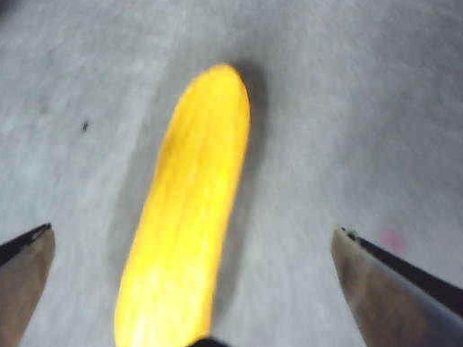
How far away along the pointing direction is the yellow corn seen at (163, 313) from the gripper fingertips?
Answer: 0.7in
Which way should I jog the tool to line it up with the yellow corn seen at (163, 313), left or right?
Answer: left
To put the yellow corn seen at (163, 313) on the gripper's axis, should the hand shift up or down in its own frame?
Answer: down
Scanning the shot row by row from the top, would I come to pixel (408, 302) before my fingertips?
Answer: no
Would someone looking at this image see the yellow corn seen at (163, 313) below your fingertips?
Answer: yes
